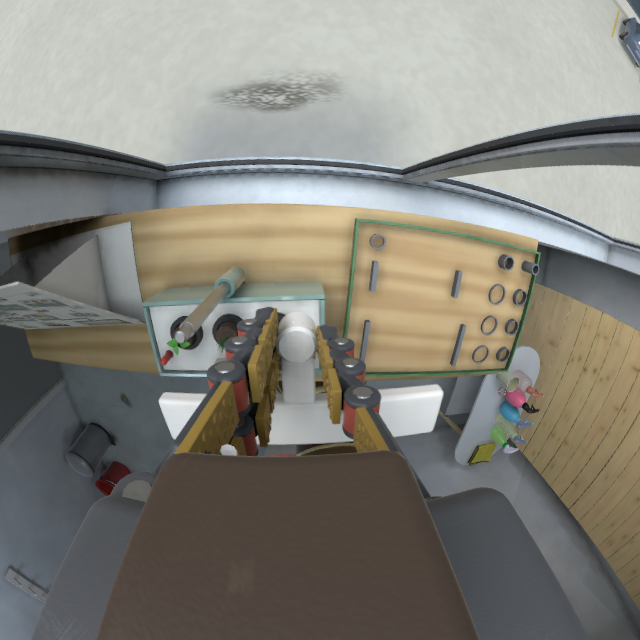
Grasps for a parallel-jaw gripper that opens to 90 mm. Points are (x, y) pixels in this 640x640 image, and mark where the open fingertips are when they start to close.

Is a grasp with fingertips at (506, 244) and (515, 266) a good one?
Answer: No

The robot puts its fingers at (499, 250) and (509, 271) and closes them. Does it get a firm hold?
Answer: Yes

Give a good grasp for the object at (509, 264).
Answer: [[501, 273], [507, 249]]

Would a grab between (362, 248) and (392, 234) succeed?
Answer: Yes

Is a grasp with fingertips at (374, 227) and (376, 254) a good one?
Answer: Yes

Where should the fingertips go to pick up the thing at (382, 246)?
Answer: [[375, 229], [377, 253]]

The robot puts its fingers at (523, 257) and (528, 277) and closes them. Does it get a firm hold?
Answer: Yes

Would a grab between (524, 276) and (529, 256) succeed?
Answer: Yes

